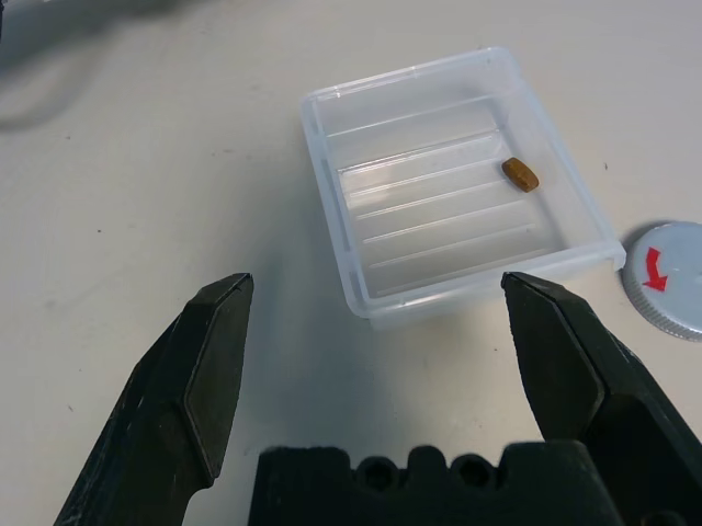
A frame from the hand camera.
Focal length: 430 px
distance camera pixel <698, 454>
Options: 45 mm | 65 mm

65 mm

From this vantage point, how far off is pixel <136, 480>?
Options: 64 mm | 104 mm | 169 mm

64 mm

distance pixel <655, 469> and pixel <115, 488>
Options: 83 mm | 167 mm

83 mm

